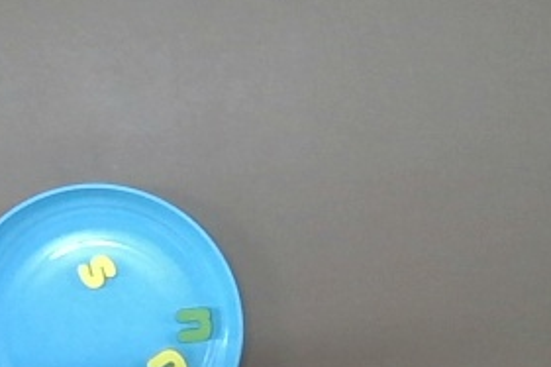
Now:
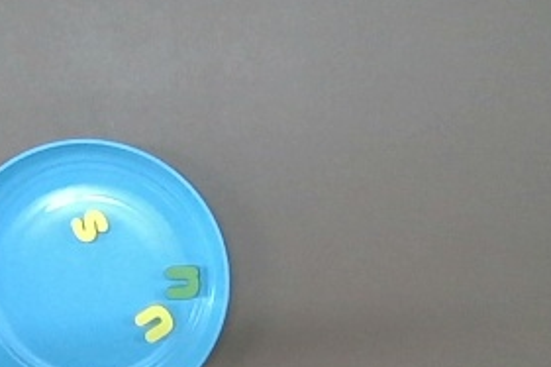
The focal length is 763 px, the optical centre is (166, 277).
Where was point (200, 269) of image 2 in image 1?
[212, 311]
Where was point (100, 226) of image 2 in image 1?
[108, 271]
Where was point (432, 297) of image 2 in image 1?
[450, 328]
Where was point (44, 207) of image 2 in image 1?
[49, 254]
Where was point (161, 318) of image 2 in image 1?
[174, 363]
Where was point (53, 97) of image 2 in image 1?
[54, 142]
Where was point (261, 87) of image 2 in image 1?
[265, 123]
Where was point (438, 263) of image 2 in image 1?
[454, 293]
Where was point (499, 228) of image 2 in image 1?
[513, 254]
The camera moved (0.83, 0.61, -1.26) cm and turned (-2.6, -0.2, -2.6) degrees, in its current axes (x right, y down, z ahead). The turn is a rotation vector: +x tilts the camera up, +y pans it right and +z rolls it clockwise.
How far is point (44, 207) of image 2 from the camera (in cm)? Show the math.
Same point in image 1: (49, 254)
Lens distortion: small
With the camera's turn undone = (49, 254) rotated by (2.6, 0.2, 2.6) degrees = (53, 214)
Shift in x = 53 - 44 = 9 px, too small to triangulate
Estimated depth: about 53.7 cm
